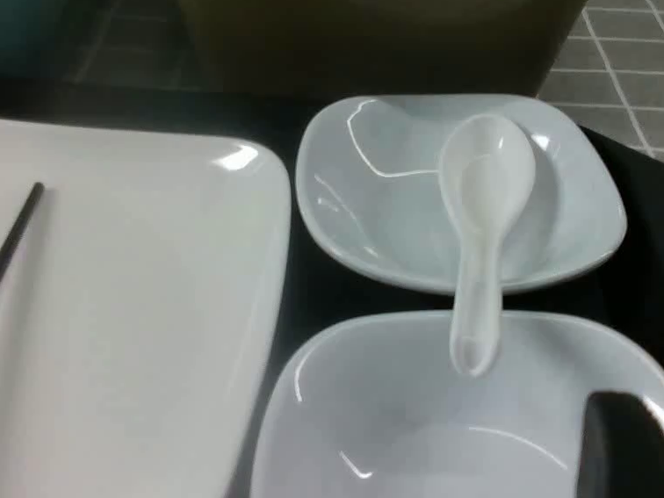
[request] The spot at pixel [157, 154] or the spot at pixel [240, 424]: which one is farther away from the camera?
Options: the spot at pixel [157, 154] | the spot at pixel [240, 424]
[reply] the spot at pixel [157, 154]
[request] The spot at pixel [81, 135] or the spot at pixel [27, 367]: which one is farther away from the camera?
Options: the spot at pixel [81, 135] | the spot at pixel [27, 367]
[reply] the spot at pixel [81, 135]
[request] The spot at pixel [415, 135] or the spot at pixel [580, 234]: which one is farther away from the camera?
Options: the spot at pixel [580, 234] | the spot at pixel [415, 135]
[reply] the spot at pixel [415, 135]
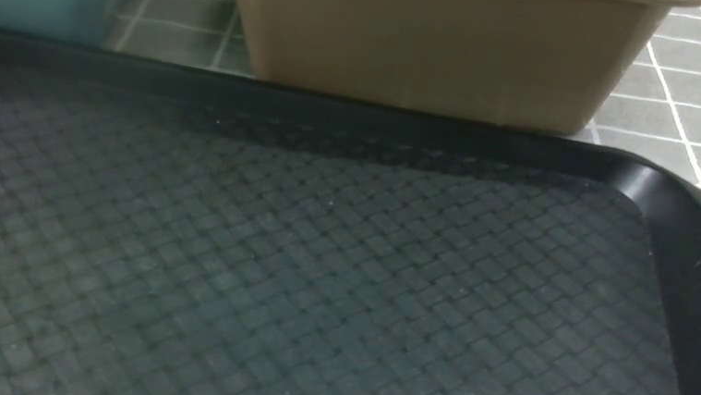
[request] The spot at pixel [131, 257] or the spot at pixel [120, 98]: which one is farther away from the camera?
Options: the spot at pixel [120, 98] | the spot at pixel [131, 257]
[reply] the spot at pixel [120, 98]
[request] The spot at pixel [475, 250] or the spot at pixel [437, 138]: which one is farther away from the camera?
Options: the spot at pixel [437, 138] | the spot at pixel [475, 250]
[reply] the spot at pixel [437, 138]
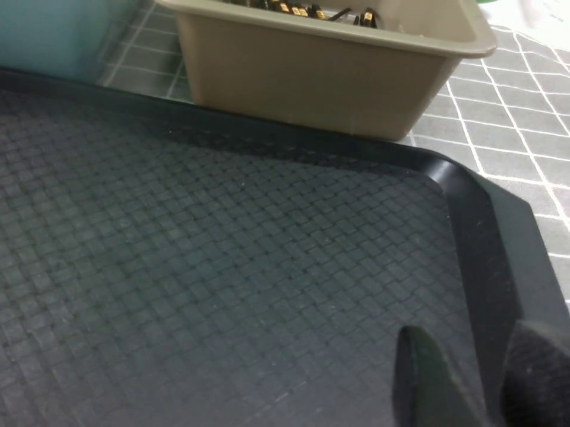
[request] The spot at pixel [44, 298] or the spot at pixel [168, 86]: which one is farther away from the camera?
Options: the spot at pixel [168, 86] | the spot at pixel [44, 298]
[reply] the spot at pixel [168, 86]
[request] The spot at pixel [318, 33] or the spot at pixel [377, 392]: which one is farther away from the camera?
Options: the spot at pixel [318, 33] | the spot at pixel [377, 392]
[reply] the spot at pixel [318, 33]
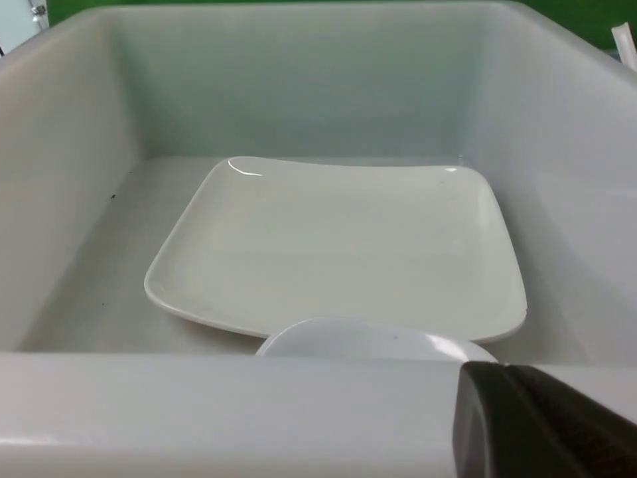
[request] The spot at pixel [38, 400] or the spot at pixel [334, 322]: which one is farther away from the camera?
Options: the spot at pixel [334, 322] | the spot at pixel [38, 400]
[reply] the spot at pixel [334, 322]
[request] The spot at pixel [79, 456] or the spot at pixel [634, 163]: which one is farther away from the camera?
Options: the spot at pixel [79, 456] | the spot at pixel [634, 163]
[reply] the spot at pixel [634, 163]
